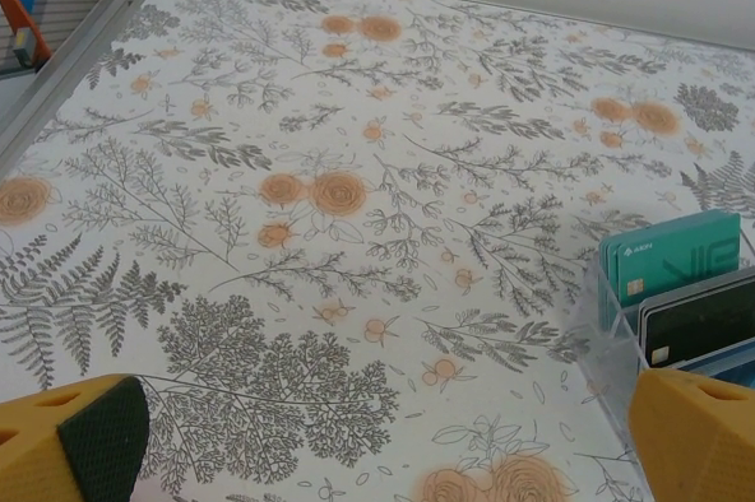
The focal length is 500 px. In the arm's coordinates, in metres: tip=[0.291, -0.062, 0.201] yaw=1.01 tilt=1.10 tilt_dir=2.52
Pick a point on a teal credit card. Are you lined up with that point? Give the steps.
Teal credit card: pixel (659, 261)
Spot straight below the gripper: below the image
Gap right in the image ≈ 0.169 m
Gap up in the image ≈ 0.118 m
Image right, in the arm's axes = (cos(yaw), sin(yaw)) = (cos(1.01), sin(1.01)) = (0.532, 0.847)
Image up, in the arm's axes = (-sin(yaw), cos(yaw)) = (-0.847, 0.532)
Move = gap right × image right + gap up × image up = 0.169 × (0.532, 0.847) + 0.118 × (-0.847, 0.532) = (-0.010, 0.206) m
New position = tip + move = (0.291, -0.062) + (-0.010, 0.206) = (0.281, 0.144) m
Length of the move = √((-0.010)² + 0.206²) = 0.206 m
Lined up (within 0.02 m)? 0.206 ≥ 0.02, so no
